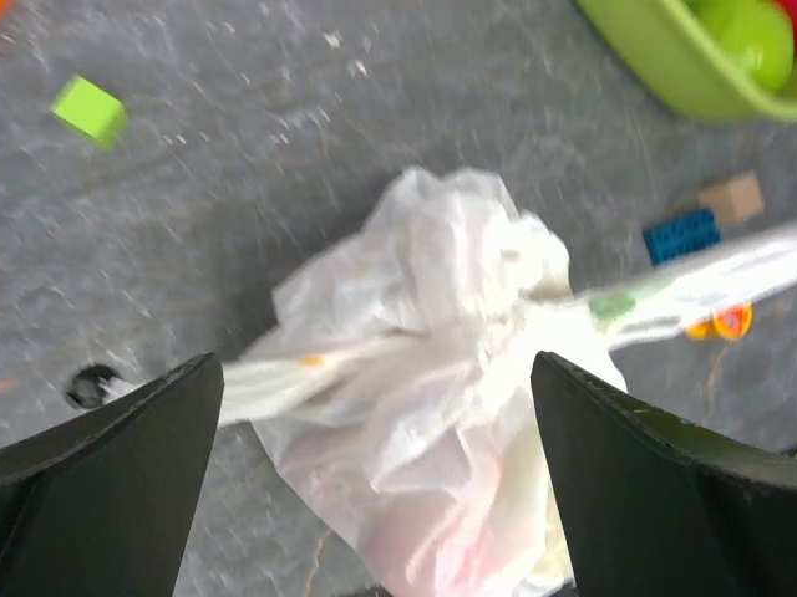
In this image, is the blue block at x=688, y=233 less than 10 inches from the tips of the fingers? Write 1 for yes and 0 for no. 0
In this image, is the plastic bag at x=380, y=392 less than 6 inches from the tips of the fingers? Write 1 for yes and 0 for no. 1
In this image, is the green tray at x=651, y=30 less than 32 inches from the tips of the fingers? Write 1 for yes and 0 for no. 1
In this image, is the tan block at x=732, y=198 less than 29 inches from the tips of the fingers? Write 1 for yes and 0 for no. 1
